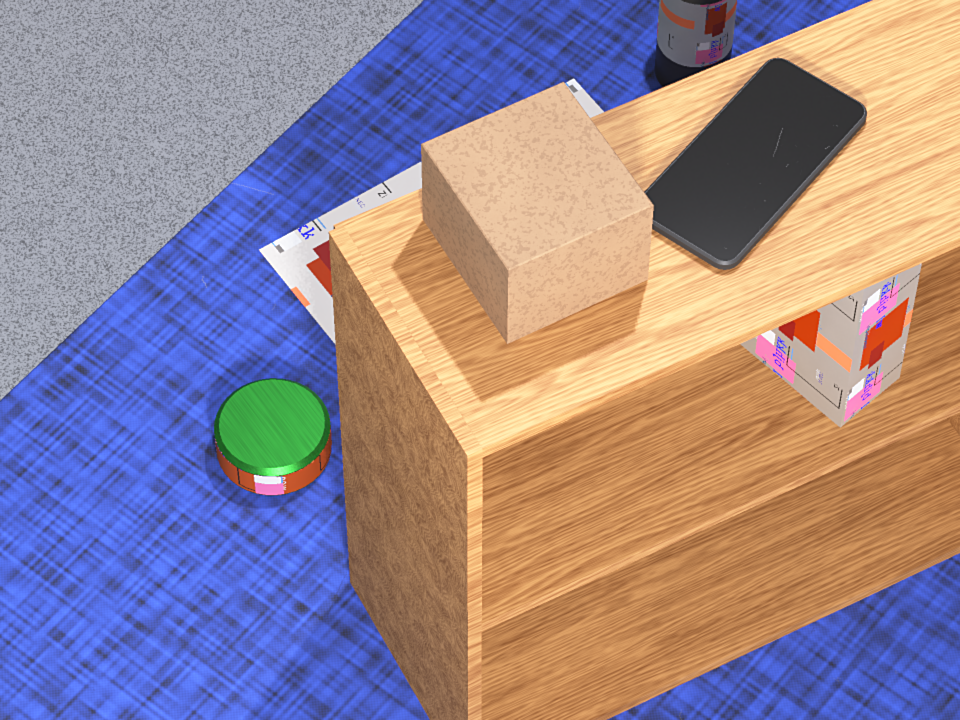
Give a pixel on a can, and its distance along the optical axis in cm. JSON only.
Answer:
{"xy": [273, 436], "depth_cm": 237.6}

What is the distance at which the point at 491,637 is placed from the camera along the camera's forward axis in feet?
7.583

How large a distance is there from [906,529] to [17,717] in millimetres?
648

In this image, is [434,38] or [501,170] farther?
[434,38]

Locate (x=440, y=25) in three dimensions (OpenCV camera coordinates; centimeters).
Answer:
(-3.2, -27.0, 263.8)

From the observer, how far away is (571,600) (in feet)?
7.638

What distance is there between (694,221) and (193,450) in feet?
1.842

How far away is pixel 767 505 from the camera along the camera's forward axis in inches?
93.42

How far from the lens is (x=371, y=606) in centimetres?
231.3

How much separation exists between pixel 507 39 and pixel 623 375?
0.745m

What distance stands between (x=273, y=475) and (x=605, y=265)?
499 millimetres

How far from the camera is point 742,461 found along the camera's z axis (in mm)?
2149

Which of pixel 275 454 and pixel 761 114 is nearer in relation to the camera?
pixel 761 114

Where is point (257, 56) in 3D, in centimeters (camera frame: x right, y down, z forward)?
(-25.6, -34.9, 376.5)

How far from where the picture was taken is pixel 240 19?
3.796m

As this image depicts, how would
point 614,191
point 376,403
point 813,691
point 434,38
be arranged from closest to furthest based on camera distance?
point 614,191 → point 376,403 → point 813,691 → point 434,38

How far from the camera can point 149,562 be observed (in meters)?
2.357

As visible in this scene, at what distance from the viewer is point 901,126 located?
2.043 meters
